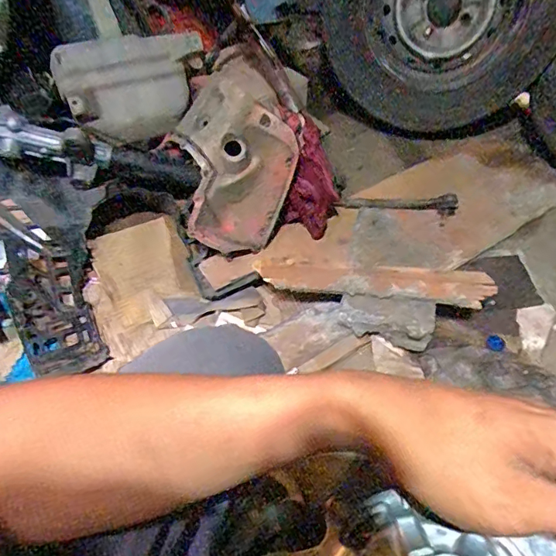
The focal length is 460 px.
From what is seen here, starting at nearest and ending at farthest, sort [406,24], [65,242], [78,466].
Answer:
[78,466] → [65,242] → [406,24]

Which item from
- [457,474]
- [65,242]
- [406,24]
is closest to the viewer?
[457,474]

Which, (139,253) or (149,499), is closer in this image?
(149,499)

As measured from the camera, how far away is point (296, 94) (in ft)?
3.073

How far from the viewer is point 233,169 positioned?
2.912 ft

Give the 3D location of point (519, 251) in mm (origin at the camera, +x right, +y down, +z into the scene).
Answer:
(514, -57, 984)

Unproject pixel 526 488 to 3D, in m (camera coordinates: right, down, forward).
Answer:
(0.102, 0.087, 0.191)

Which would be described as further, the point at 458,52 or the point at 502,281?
the point at 458,52

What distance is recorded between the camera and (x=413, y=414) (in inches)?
8.34

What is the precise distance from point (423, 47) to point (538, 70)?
0.270m

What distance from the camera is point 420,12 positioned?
3.422 feet

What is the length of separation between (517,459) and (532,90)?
45.60 inches

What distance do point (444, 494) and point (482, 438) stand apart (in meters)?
0.029

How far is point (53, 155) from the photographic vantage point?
82.2cm

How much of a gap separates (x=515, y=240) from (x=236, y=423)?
37.21 inches

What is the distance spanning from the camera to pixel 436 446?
202 mm

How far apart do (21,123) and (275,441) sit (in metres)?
0.775

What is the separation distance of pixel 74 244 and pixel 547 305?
918mm

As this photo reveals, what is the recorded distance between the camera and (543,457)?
0.200 metres

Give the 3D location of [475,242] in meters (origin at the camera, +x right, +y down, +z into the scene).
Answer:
(0.419, -0.075, 0.981)

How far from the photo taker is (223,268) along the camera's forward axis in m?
0.920

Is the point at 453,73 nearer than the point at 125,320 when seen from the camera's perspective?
No

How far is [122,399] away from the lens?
25.5cm
